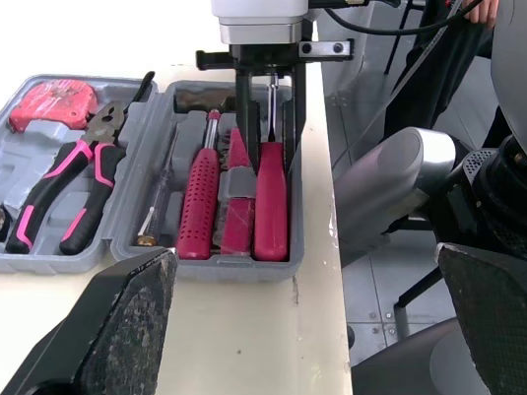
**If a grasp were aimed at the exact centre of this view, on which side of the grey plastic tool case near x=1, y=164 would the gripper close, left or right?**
right

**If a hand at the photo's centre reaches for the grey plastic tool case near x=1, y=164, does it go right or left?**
left

